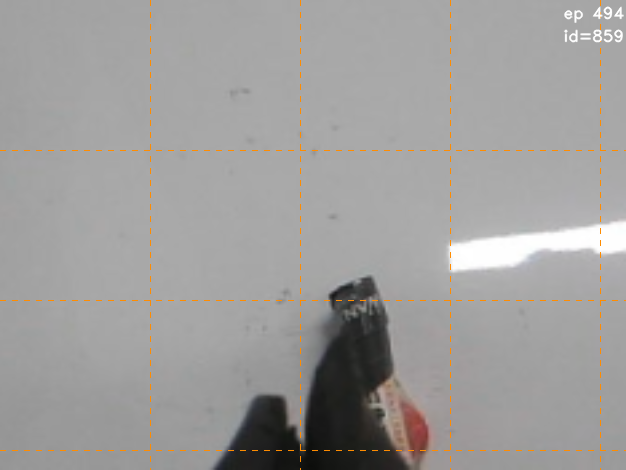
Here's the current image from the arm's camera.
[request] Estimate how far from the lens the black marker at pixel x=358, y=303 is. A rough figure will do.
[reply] About 36 cm.
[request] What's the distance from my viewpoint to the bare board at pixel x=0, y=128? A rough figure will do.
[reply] Approximately 41 cm.
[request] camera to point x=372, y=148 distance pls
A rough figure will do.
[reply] 40 cm from the camera.
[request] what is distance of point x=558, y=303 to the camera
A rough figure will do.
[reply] Approximately 38 cm.
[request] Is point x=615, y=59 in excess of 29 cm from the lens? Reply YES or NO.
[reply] YES
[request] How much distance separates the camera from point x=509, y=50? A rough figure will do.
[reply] About 39 cm from the camera.
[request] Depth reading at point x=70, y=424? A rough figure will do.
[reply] Its depth is about 40 cm.
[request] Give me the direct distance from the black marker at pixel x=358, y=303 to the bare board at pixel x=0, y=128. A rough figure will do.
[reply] About 18 cm apart.
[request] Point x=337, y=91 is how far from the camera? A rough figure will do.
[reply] Somewhere near 40 cm.
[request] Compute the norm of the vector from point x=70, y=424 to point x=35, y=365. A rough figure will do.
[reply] Around 3 cm.
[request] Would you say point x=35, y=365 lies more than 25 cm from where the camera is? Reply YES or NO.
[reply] YES
